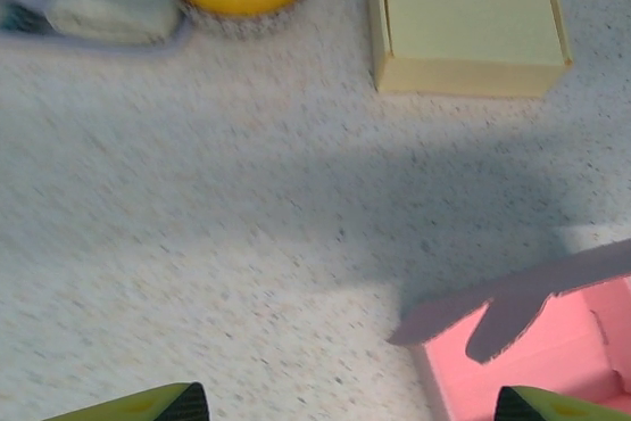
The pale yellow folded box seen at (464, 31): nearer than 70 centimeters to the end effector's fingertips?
yes
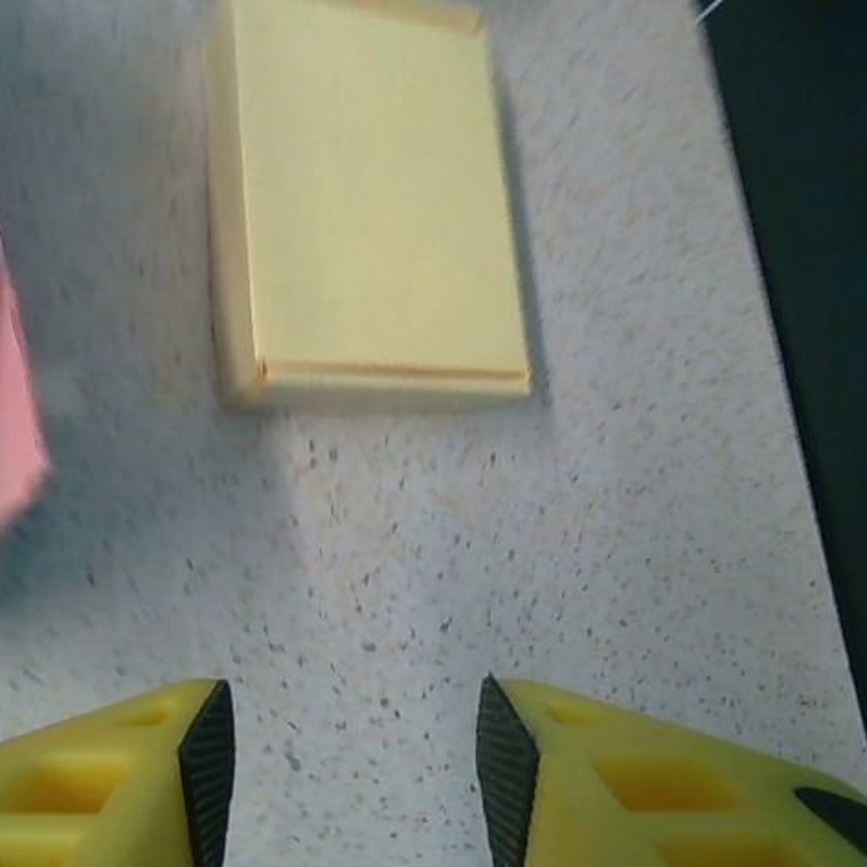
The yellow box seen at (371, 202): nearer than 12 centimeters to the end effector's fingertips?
no
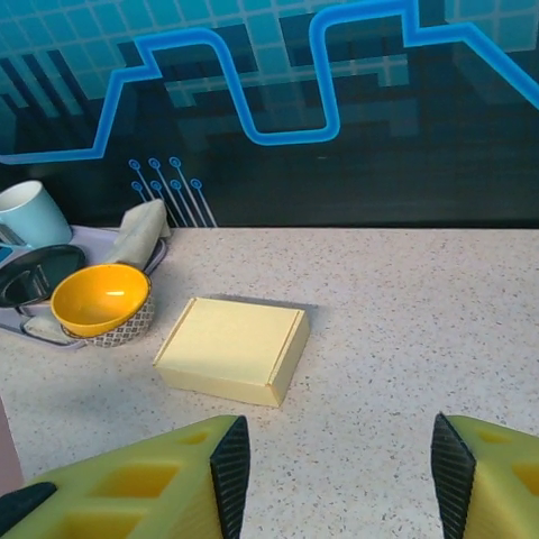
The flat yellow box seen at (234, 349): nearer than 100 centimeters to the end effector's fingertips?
yes
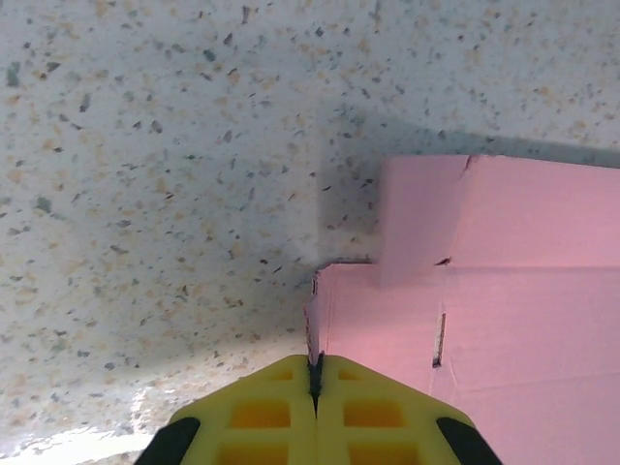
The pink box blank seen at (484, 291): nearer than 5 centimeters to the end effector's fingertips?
no
